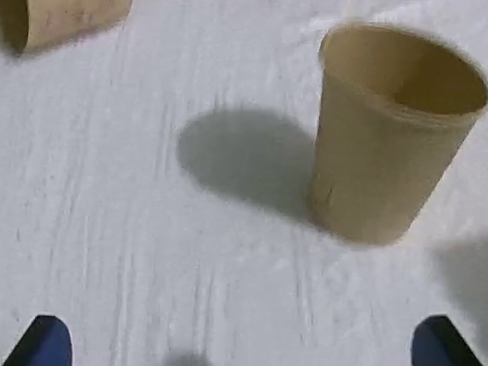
I'm curious how long the brown paper cup @ (403, 84) is.

~10 cm

i need the depth for the brown paper cup @ (403, 84)

~24 cm

